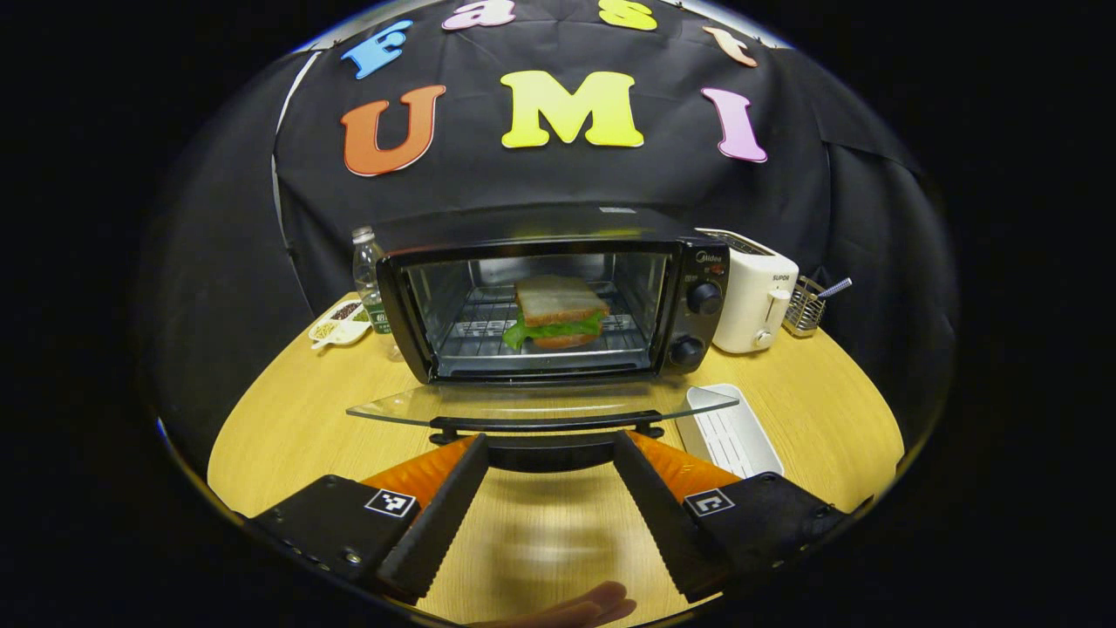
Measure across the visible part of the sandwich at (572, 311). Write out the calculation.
Real size ≈ 9.7 cm
Edges: (519, 313), (608, 310)
Size in the image = √((608 − 519)² + (313 − 310)²) = 89 px
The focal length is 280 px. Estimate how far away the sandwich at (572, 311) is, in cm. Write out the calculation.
Depth = focal length × real size / size in the image = 280 × 9.7 / 89 = 30.5 cm
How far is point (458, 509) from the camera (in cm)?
8.3
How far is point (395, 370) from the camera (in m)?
0.345
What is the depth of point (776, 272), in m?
0.265
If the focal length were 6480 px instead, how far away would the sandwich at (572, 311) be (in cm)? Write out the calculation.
Depth = focal length × real size / size in the image = 6480 × 9.7 / 89 = 706.2 cm
